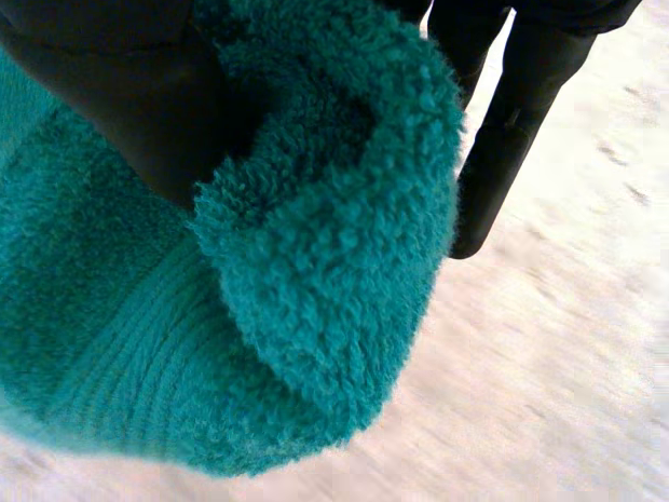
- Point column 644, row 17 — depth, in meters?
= 0.710
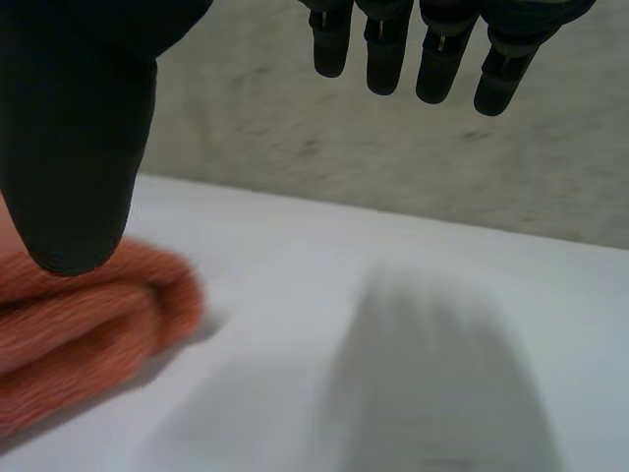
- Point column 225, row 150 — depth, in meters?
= 0.570
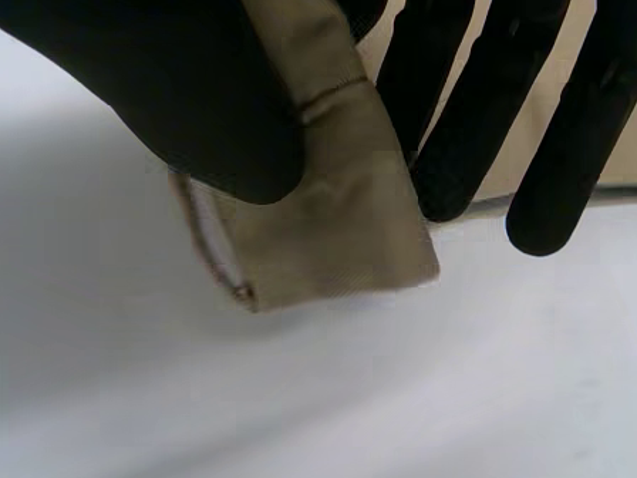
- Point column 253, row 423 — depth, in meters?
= 0.206
